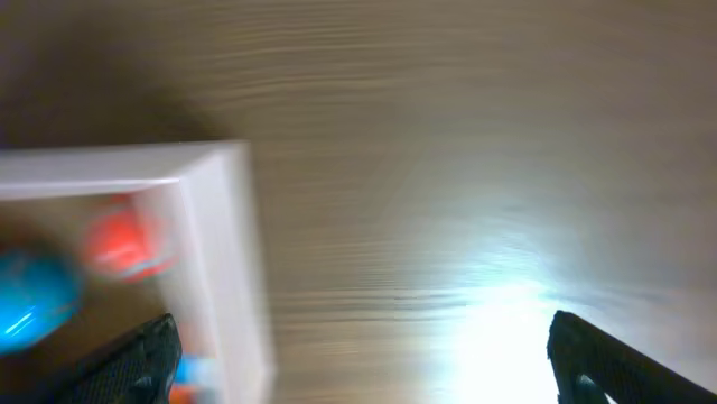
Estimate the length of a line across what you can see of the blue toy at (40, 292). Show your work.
Actual size ≈ 5.8 cm
Opposite edges: (40, 254), (40, 339)
Apparent size = 339 - 254 = 85 px
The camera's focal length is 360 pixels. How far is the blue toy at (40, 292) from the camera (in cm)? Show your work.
Distance = focal length * actual size / apparent size = 360 * 5.8 / 85 = 24.6 cm
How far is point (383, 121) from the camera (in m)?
0.243
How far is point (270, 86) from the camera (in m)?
0.235
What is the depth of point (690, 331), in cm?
29.9
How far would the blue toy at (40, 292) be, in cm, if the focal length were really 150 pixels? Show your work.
Distance = focal length * actual size / apparent size = 150 * 5.8 / 85 = 10.2 cm
